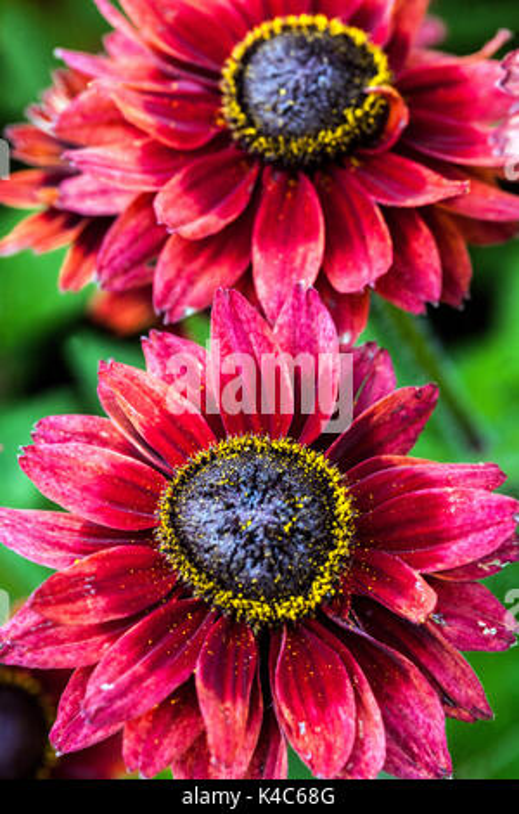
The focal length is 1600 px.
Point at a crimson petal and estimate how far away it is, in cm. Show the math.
Location: (229, 695)
Endpoints: (224, 617), (230, 776)
Span in the image = √((230 - 224)² + (776 - 617)²) = 159 px
Actual span ≈ 1.6 cm
Distance from the camera = focal length · actual span / span in the image = 1600 · 1.6 / 159 = 16.1 cm
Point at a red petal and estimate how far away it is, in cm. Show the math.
Location: (315, 361)
Endpoints: (303, 286), (315, 439)
Span in the image = √((315 - 303)² + (439 - 286)²) = 153 px
Actual span ≈ 1.7 cm
Distance from the camera = focal length · actual span / span in the image = 1600 · 1.7 / 153 = 17.8 cm
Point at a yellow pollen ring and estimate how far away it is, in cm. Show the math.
Location: (239, 600)
Endpoints: (165, 490), (343, 572)
Span in the image = √((343 - 165)² + (572 - 490)²) = 196 px
Actual span ≈ 2.1 cm
Distance from the camera = focal length · actual span / span in the image = 1600 · 2.1 / 196 = 17.1 cm
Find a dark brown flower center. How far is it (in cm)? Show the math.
Location: (258, 527)
Endpoints: (166, 490), (343, 562)
Span in the image = √((343 - 166)² + (562 - 490)²) = 191 px
Actual span ≈ 2.0 cm
Distance from the camera = focal length · actual span / span in the image = 1600 · 2.0 / 191 = 16.8 cm
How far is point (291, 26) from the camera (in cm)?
20.4
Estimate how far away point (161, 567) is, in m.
0.177
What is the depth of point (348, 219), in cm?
19.5
